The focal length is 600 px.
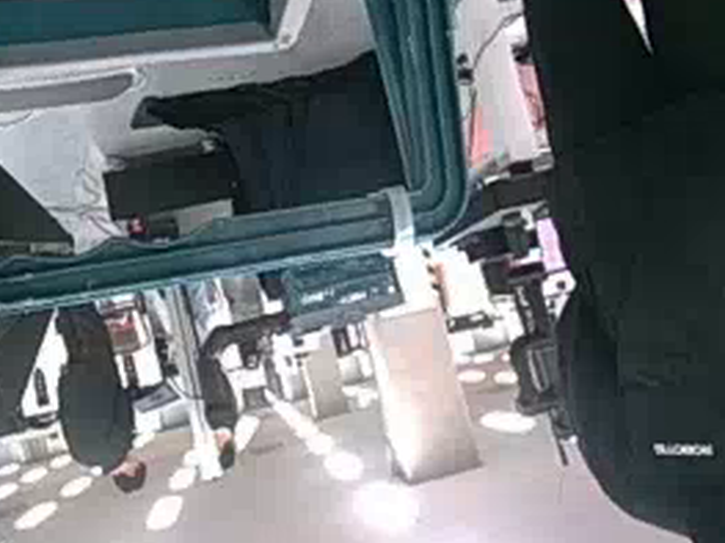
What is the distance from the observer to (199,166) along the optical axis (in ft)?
8.923

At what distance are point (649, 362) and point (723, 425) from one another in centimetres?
12.8

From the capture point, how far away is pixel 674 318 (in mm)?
911

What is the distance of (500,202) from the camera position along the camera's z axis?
1898mm

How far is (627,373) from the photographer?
3.177 feet

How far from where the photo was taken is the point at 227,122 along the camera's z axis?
2.298m

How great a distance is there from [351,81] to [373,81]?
8.4 centimetres

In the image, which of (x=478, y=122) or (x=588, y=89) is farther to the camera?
(x=478, y=122)

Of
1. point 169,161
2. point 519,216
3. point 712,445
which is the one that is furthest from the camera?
point 169,161

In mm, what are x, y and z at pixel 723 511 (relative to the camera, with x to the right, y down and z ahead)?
(527, 354, 907)

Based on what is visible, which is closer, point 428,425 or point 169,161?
point 169,161

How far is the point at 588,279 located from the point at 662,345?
0.184 meters

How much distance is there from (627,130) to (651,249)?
0.189 m

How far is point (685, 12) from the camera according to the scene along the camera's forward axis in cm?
96.6

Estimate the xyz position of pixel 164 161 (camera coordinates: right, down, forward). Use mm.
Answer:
(-926, -513, 2727)

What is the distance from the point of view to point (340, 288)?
2382mm

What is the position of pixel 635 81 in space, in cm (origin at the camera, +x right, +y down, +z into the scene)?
(44.6, -31.4, 102.7)

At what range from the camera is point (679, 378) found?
91.7 cm

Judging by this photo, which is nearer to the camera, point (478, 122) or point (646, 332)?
point (646, 332)

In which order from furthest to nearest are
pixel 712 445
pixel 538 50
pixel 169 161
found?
pixel 169 161 → pixel 538 50 → pixel 712 445

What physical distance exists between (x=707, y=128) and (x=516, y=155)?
1071 mm

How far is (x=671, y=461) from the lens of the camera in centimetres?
93.4

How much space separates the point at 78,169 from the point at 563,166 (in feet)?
7.830
